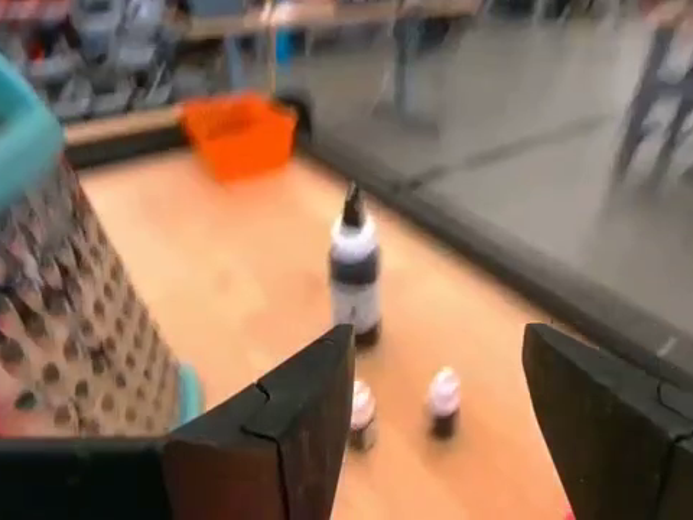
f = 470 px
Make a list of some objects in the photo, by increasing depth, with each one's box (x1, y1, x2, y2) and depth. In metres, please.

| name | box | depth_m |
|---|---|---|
| small bottle with white cap | [429, 367, 461, 439] | 0.280 |
| black and white bottle | [329, 183, 381, 348] | 0.300 |
| orange plastic basket | [180, 94, 296, 182] | 0.555 |

